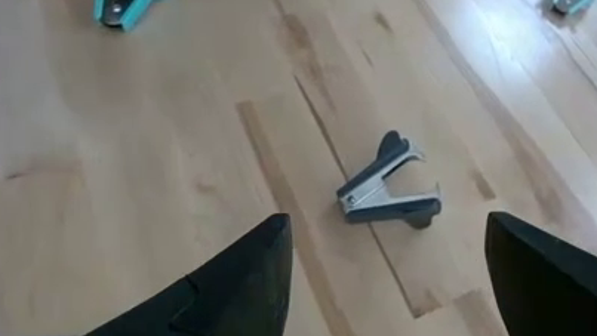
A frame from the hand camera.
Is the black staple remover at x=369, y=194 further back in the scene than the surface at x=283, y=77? No.
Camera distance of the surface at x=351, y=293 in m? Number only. 0.251
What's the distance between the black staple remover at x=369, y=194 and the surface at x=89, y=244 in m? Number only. 0.142
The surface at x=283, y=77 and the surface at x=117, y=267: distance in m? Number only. 0.149
